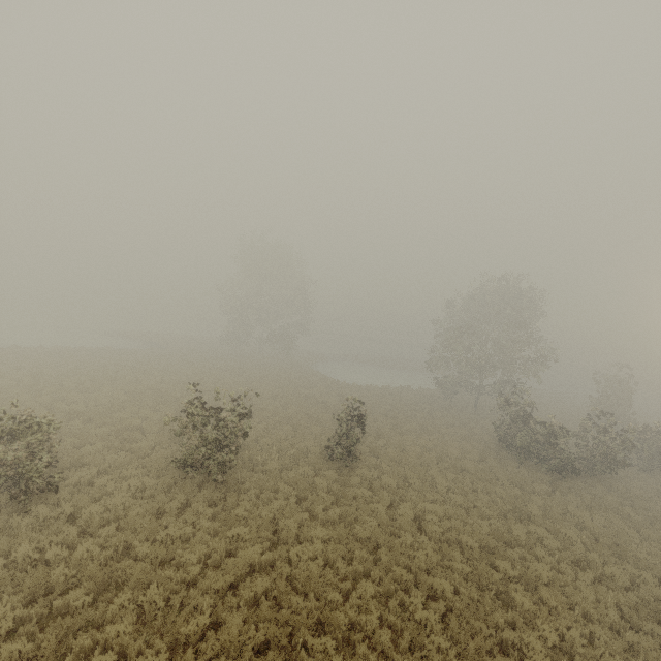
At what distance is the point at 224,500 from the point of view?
41.4 feet

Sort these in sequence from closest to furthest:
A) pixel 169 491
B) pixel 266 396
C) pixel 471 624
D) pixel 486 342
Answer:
pixel 471 624 < pixel 169 491 < pixel 266 396 < pixel 486 342

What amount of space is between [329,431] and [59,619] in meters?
15.3

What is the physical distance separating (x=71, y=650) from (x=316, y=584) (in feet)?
17.4

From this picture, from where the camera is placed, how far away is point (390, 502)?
14.2 meters

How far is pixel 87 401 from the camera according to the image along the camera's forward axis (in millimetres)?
20016

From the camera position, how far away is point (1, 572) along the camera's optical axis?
7.59 m

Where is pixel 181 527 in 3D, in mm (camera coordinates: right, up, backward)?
(-4674, -6162, -10352)

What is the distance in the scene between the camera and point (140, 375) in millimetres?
27250

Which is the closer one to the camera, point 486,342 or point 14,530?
point 14,530

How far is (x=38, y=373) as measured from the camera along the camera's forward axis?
2378cm

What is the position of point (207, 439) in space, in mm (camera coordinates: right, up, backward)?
(-4887, -4314, -13086)

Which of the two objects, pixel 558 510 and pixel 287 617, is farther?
pixel 558 510

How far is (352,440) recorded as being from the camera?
1631 cm

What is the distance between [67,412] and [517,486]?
24460mm

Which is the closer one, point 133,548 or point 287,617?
point 287,617

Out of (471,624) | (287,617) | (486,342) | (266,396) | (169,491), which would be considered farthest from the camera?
(486,342)

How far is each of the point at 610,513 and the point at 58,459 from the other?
79.7 feet

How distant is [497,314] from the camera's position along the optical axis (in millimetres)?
34594

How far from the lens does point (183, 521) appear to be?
10.8 meters
